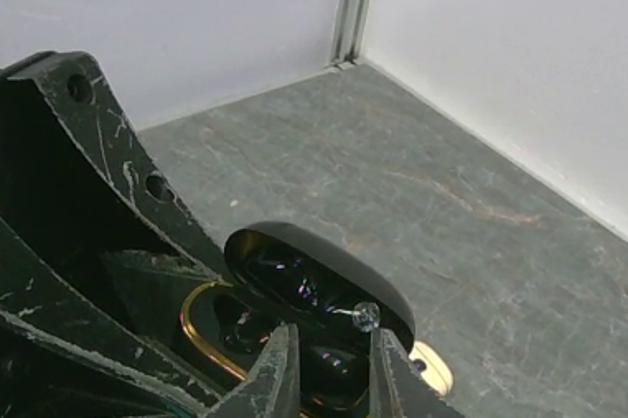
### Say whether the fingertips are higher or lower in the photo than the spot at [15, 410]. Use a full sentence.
The fingertips are higher in the photo.

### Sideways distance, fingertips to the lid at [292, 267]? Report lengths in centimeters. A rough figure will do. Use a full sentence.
Compared with the fingertips, the lid at [292, 267] sits off to the side by 1 centimeter left.

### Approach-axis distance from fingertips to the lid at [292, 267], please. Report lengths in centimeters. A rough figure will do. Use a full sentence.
Along the tool axis, the lid at [292, 267] sits beyond the tool tip by 2 centimeters.

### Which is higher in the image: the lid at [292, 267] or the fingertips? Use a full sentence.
The lid at [292, 267] is higher in the image.

